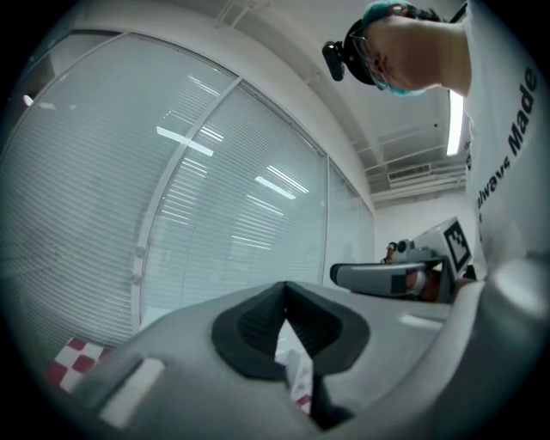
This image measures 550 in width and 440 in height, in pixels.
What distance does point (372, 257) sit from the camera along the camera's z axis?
8.434 feet

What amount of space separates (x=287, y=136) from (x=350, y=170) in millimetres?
1549

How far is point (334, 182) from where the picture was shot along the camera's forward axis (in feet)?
5.04

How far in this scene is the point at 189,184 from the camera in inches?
21.23

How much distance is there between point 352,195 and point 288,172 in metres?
1.51

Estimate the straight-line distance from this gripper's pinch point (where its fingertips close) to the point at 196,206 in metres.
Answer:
0.60

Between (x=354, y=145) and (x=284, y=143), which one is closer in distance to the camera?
(x=284, y=143)

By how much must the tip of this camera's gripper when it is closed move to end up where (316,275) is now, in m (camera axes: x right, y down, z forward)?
(0.347, 0.447, 0.970)

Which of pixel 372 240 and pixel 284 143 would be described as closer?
pixel 284 143

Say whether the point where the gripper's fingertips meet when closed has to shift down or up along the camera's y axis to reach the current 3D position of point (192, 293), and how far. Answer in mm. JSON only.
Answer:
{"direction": "down", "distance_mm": 284}

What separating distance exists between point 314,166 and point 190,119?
114.0 centimetres

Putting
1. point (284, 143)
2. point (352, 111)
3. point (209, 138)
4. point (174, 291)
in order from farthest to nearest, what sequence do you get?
1. point (352, 111)
2. point (284, 143)
3. point (209, 138)
4. point (174, 291)

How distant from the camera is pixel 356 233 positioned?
1.87 m

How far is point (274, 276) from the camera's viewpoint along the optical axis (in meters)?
0.80

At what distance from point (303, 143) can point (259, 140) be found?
1.931 feet

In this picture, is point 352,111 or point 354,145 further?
point 354,145

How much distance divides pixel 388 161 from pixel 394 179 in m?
0.47

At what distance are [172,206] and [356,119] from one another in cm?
293.4

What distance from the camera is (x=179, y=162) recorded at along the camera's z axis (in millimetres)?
506

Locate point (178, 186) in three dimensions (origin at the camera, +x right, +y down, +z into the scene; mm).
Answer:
(-453, -151, 504)

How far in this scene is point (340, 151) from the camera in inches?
73.86

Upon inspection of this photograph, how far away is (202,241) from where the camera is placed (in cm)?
55.6

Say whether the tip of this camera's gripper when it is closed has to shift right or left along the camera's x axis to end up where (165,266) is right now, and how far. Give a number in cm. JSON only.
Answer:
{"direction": "left", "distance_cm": 47.9}

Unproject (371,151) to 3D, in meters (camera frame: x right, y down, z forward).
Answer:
(2.301, -1.654, 2.526)

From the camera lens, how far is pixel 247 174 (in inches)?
30.00

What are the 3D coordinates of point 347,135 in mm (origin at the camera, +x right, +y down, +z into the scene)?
(1576, -1883, 2384)

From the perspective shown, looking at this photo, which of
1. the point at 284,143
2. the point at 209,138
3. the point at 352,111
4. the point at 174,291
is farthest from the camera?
the point at 352,111
